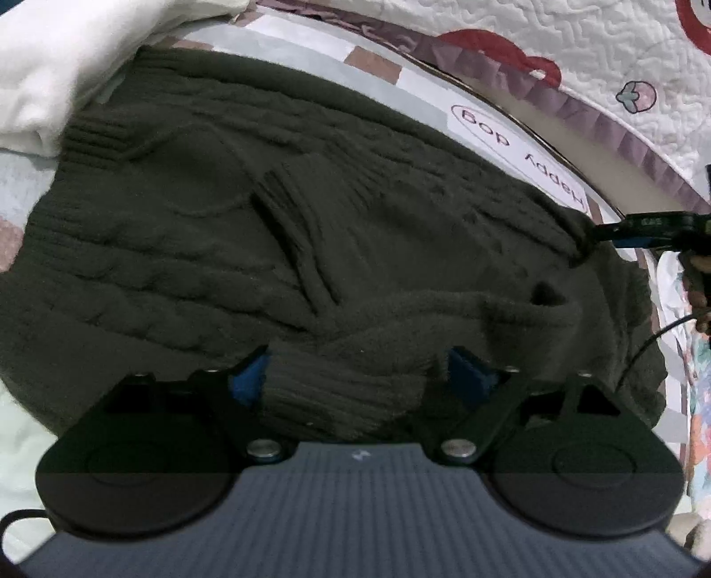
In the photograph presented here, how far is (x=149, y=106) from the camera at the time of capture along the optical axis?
0.629 ft

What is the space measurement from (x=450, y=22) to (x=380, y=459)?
482mm

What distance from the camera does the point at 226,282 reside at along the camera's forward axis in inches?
6.82

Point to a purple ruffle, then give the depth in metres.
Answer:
(580,110), 0.352 metres

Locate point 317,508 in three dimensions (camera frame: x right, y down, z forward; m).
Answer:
(-0.008, 0.039, 0.047)

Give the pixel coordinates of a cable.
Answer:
(669,327)

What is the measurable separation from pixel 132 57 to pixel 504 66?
454 mm

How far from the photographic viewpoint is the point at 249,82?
0.24 m

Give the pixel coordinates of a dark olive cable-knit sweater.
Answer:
(276, 214)

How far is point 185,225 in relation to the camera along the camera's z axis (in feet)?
0.58

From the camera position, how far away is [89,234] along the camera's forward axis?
0.482 ft

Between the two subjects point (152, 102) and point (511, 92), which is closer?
point (152, 102)

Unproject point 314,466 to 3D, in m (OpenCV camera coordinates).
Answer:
(-0.009, 0.036, 0.058)

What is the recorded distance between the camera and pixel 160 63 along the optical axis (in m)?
0.21

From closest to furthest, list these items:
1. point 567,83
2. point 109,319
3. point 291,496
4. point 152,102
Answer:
point 291,496 → point 109,319 → point 152,102 → point 567,83

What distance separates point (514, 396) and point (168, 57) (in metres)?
0.36

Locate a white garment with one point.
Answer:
(45,67)

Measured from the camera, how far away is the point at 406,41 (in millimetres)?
369

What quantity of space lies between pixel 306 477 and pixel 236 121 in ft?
0.80

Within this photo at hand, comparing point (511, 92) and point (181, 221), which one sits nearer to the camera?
point (181, 221)

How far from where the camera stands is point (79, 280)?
0.14m
